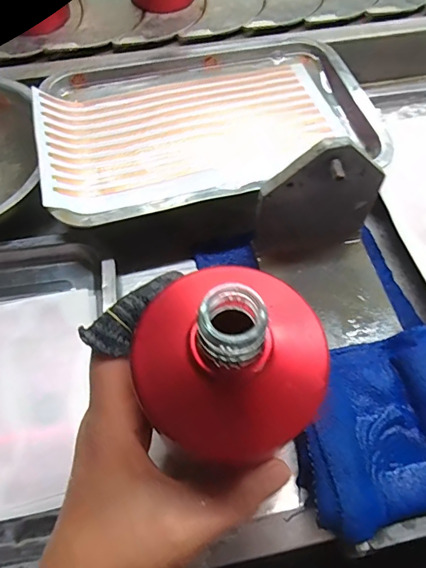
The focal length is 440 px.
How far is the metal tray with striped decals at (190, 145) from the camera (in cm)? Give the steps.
Edges: (38, 165), (369, 97)
Actual span ≈ 32.9 cm
Span in the image = √((369 − 38)² + (165 − 97)²) = 338 px
Distance = focal length × actual span / span in the image = 440 × 32.9 / 338 = 42.8 cm
